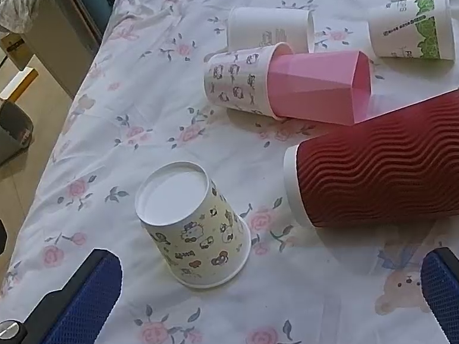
The physical width of the yellow cartoon cup at (188, 218) comes out to 5.6cm.
At its longest, the yellow cartoon cup at (188, 218) measures roughly 9.5cm.
In the real scene, the red cup at (419, 161) and the yellow cartoon cup at (188, 218) are separated by 14.3cm, point to point.
